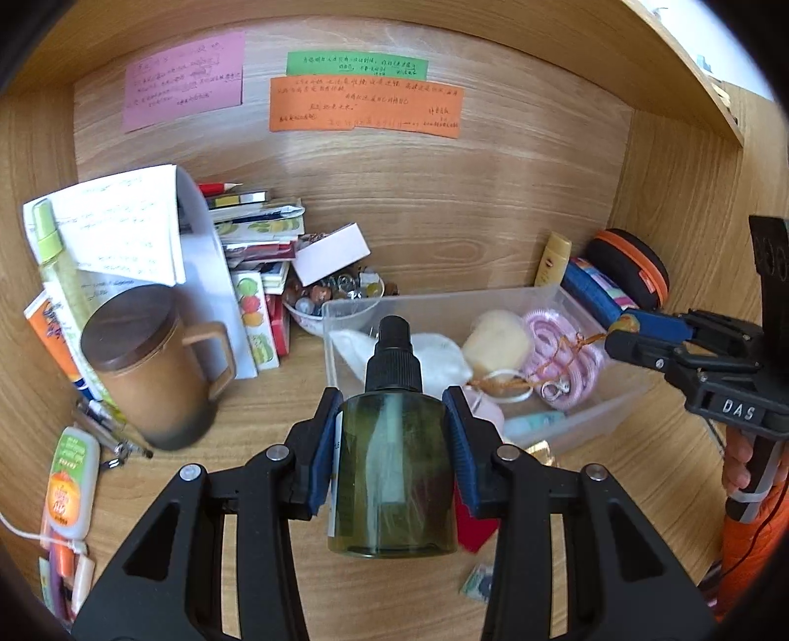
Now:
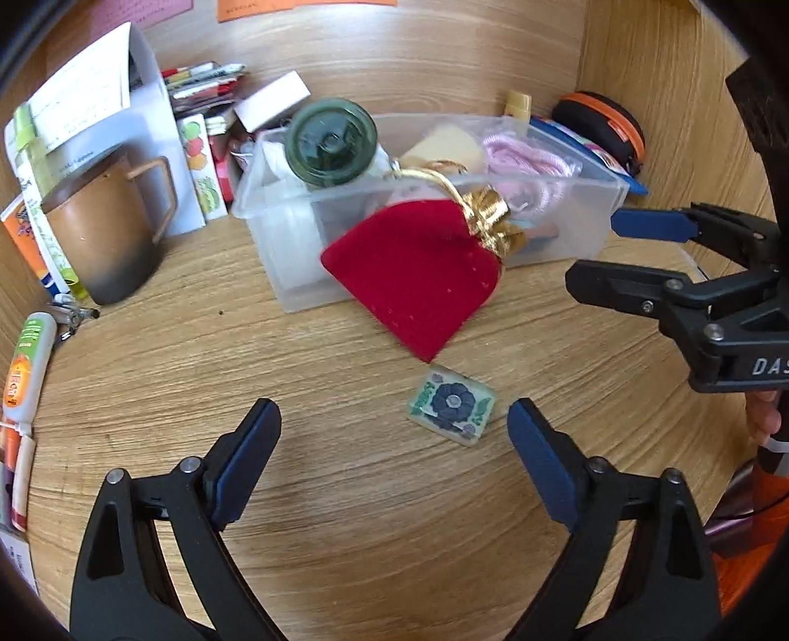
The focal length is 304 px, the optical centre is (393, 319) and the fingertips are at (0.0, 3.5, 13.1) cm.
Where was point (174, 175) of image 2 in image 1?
[230, 334]
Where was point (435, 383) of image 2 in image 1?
[480, 574]
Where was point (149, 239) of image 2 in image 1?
[205, 397]
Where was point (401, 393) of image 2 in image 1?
[454, 577]
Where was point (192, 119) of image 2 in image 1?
[247, 275]
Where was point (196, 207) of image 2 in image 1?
[249, 360]
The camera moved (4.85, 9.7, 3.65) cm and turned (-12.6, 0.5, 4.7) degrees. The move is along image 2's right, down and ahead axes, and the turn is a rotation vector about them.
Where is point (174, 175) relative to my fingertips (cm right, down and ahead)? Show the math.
Match in image 1: (230, 334)
Lens distortion: too large to triangulate
Depth ≈ 19.4 cm
Right of the camera ≈ -19.4 cm
Down from the camera ≈ -12.7 cm
Offset = (right, down, depth) - fingertips = (-19.4, -12.7, 19.4) - (0.0, 3.5, 13.1) = (-19.4, -16.2, 6.3) cm
Between the fingers? no
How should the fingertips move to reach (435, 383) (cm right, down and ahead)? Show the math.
Match in image 1: (480, 574)
Lens distortion: too large to triangulate
Depth ≈ 13.3 cm
Right of the camera = (x - centre x) × depth / focal length = (435 - 393) × 13.3 / 304 = 1.8 cm
Down from the camera = (y - centre y) × depth / focal length = (383 - 319) × 13.3 / 304 = 2.8 cm
Offset = (right, down, depth) - fingertips = (1.8, 2.8, 13.3) - (0.0, 3.5, 13.1) = (1.8, -0.7, 0.2) cm
Between the fingers? yes
